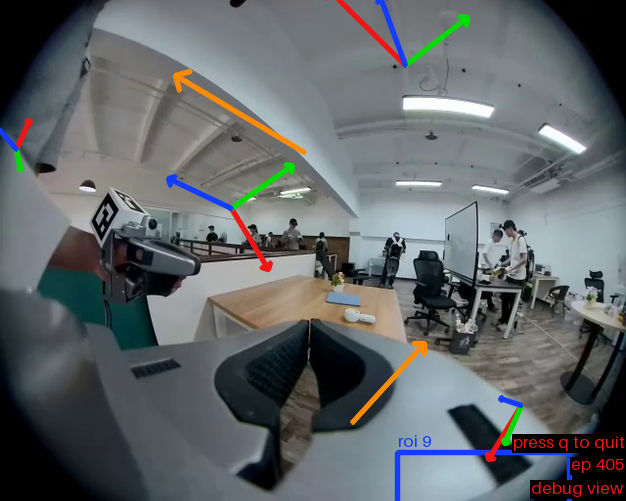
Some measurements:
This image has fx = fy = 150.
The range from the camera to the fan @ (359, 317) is 2.1 ft.
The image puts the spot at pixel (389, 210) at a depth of 15.5 ft.
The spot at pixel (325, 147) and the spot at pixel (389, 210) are 11.5 ft apart.
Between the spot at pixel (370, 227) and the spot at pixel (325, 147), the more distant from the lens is the spot at pixel (370, 227).
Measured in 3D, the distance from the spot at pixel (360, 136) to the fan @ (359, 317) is 10.8 ft.
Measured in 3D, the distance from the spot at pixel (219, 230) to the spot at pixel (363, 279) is 19.3 ft.
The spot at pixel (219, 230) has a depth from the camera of 17.7 ft.
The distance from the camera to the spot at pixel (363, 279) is 5.9 ft.
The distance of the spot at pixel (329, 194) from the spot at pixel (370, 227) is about 8.7 ft.
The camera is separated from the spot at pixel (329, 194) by 9.9 ft.
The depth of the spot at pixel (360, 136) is 8.3 ft.
